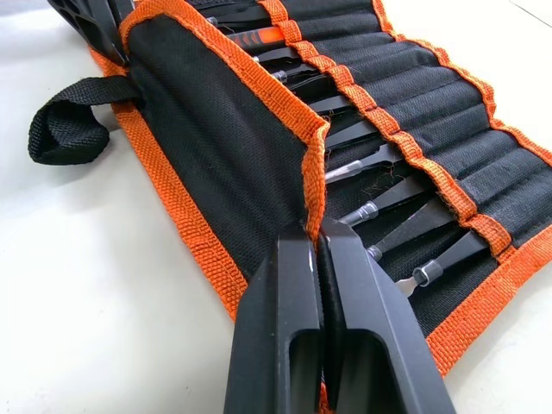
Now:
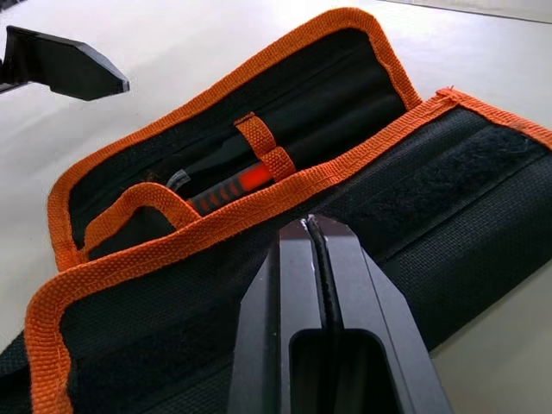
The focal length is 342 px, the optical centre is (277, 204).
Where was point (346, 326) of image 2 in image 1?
on the gripper
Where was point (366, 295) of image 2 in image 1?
on the gripper
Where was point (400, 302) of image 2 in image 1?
on the gripper
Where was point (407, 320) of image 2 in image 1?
on the gripper
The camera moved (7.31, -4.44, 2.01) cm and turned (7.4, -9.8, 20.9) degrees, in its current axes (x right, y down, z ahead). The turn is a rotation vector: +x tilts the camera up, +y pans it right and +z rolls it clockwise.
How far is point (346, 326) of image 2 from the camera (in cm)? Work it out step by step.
Match in image 1: it moves with the camera, so can't triangulate
Depth by eye ≈ 5.8 cm
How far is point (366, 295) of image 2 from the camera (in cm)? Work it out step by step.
Match in image 1: it moves with the camera, so can't triangulate
Depth by eye ≈ 6.4 cm
